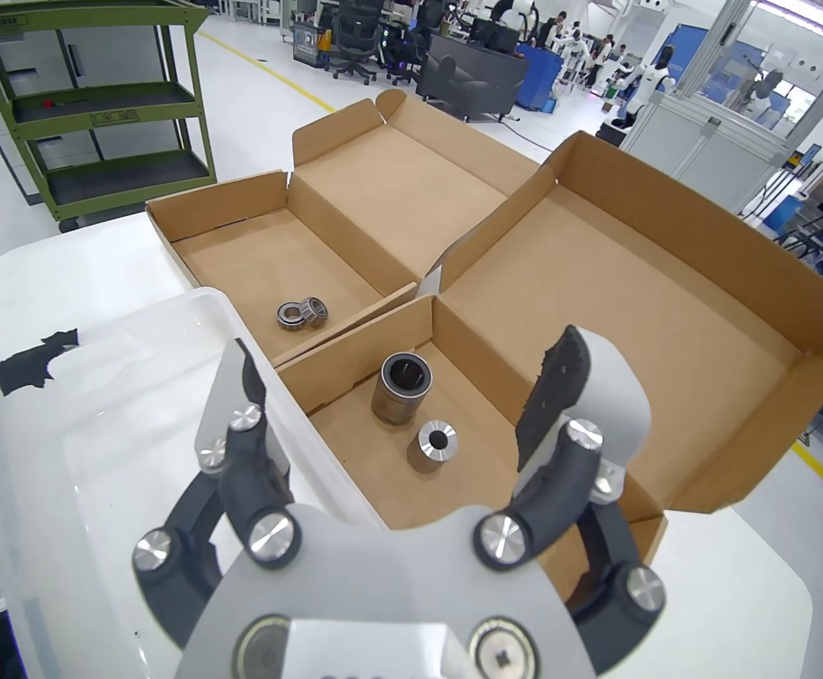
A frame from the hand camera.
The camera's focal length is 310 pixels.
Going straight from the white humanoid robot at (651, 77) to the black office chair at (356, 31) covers 310.4 cm.
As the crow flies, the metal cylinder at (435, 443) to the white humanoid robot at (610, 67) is 663.5 cm.
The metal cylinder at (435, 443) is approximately 3.4 cm in width.
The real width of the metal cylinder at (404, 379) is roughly 4.5 cm.
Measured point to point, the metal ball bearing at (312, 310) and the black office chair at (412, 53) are 387.2 cm apart.
